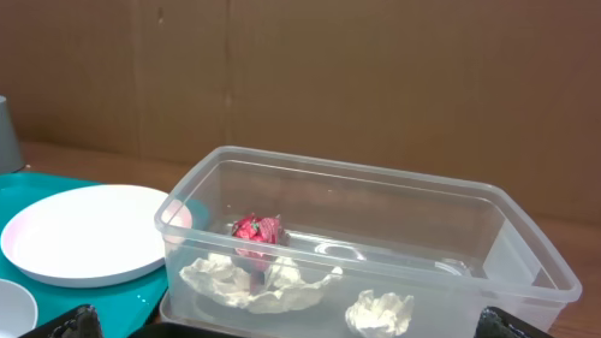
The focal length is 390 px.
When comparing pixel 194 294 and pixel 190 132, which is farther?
pixel 190 132

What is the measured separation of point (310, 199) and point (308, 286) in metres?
0.171

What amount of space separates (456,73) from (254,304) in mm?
427

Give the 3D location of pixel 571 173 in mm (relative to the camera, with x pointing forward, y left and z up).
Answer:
(590, -403, -8)

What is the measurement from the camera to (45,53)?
605 mm

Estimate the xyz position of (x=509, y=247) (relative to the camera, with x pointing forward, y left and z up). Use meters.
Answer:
(0.373, -0.198, -0.075)

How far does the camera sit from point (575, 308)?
1.365ft

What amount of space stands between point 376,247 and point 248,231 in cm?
15.5

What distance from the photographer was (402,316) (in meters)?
0.292

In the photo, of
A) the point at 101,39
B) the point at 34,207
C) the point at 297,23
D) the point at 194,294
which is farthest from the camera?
the point at 101,39

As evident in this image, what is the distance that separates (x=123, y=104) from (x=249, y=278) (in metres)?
0.452

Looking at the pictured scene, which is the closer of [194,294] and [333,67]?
[194,294]

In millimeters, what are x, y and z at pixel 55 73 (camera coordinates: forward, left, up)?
(616, 395, 153)

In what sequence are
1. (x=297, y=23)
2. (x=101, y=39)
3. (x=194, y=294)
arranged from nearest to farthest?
1. (x=194, y=294)
2. (x=297, y=23)
3. (x=101, y=39)

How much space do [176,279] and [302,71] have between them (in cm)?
36.4

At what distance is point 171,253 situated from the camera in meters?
0.301

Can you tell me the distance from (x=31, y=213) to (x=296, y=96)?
372mm

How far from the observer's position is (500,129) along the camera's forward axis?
0.575 m

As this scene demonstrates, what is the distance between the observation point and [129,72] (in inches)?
23.72

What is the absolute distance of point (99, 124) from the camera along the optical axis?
642 millimetres

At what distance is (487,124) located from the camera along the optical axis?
57.5cm

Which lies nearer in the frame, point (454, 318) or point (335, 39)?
point (454, 318)

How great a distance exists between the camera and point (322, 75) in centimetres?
57.3
